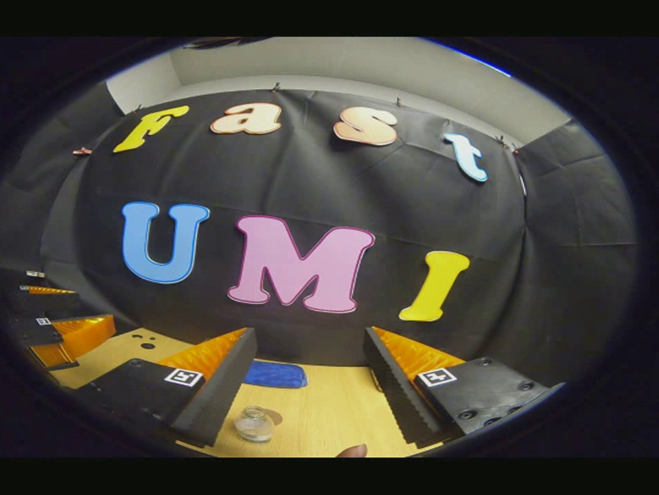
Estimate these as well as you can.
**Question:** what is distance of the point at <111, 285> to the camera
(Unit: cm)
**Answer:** I'd say 50.0 cm.

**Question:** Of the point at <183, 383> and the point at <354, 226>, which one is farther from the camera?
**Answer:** The point at <354, 226>, by depth.

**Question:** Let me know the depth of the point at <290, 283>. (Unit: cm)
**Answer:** The point at <290, 283> sits about 64.6 cm away.

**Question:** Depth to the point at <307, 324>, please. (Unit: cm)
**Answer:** The point at <307, 324> sits about 66.5 cm away.

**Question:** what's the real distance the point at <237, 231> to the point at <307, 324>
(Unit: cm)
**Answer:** roughly 39.0 cm

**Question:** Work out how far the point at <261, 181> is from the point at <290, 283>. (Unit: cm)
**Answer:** I'd say 35.5 cm.

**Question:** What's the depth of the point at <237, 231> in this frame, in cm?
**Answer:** Maybe 62.6 cm.

